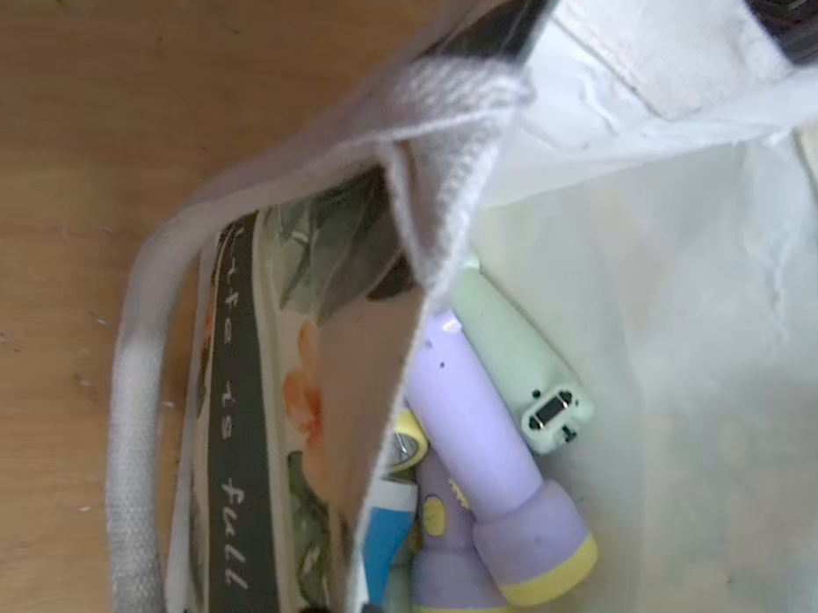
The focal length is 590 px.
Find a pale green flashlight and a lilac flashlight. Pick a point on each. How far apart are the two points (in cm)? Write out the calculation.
Pale green flashlight: at (517, 353), depth ≈ 25.2 cm
Lilac flashlight: at (479, 443), depth ≈ 24.2 cm
Offset across the image ≈ 3.8 cm
Depth offset = 25.2 − 24.2 = 1.0 cm
Distance = √(offset across the image² + depth offset²) = √(3.8² + 1.0²) = 3.9 cm
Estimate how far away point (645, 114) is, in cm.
16.3
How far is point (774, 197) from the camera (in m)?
0.189
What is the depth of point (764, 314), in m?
0.203
